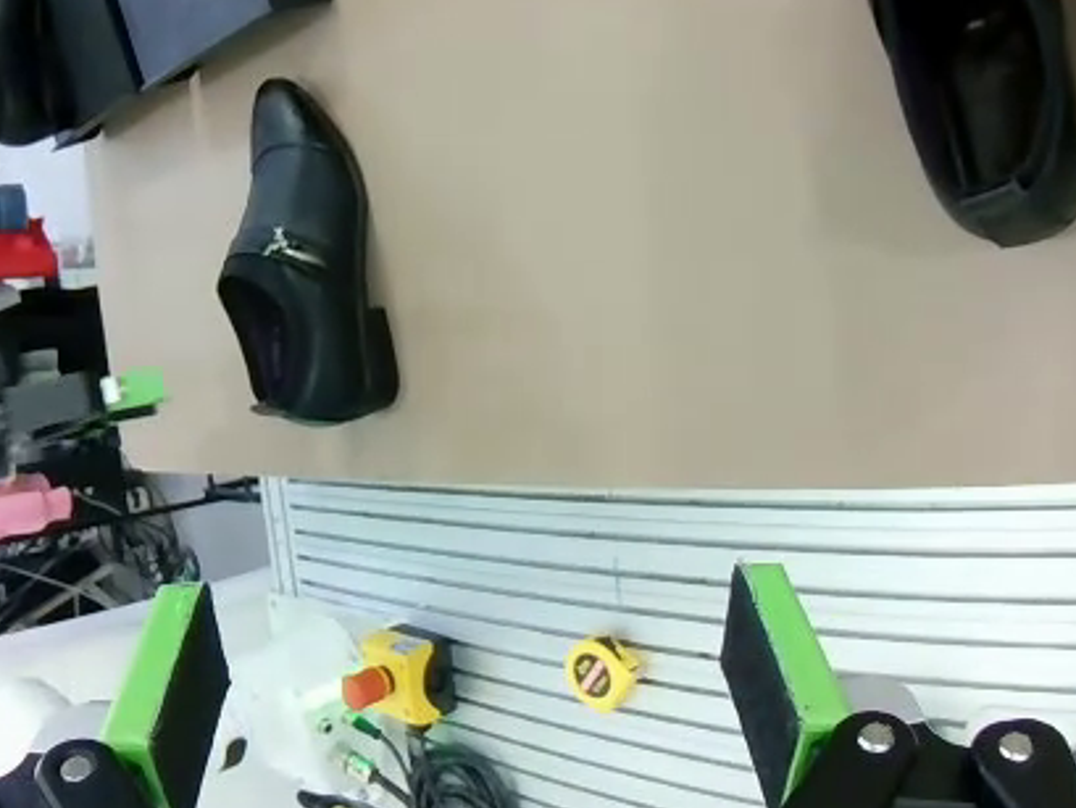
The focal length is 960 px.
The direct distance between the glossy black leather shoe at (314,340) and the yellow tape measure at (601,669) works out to 35.4cm.
